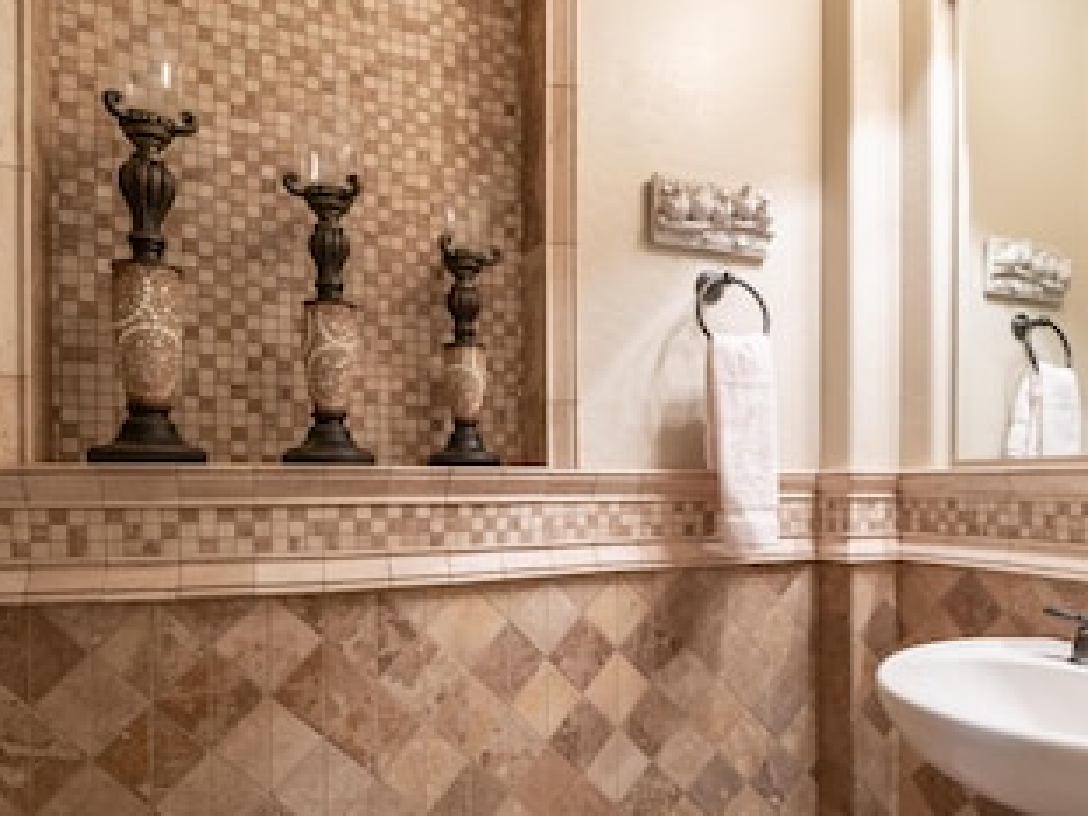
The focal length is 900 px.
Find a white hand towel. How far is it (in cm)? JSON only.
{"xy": [743, 436], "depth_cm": 123.3}
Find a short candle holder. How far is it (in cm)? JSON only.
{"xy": [463, 355], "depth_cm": 113.6}
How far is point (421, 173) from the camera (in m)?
1.21
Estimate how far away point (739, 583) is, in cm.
132.2
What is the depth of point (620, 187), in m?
1.25
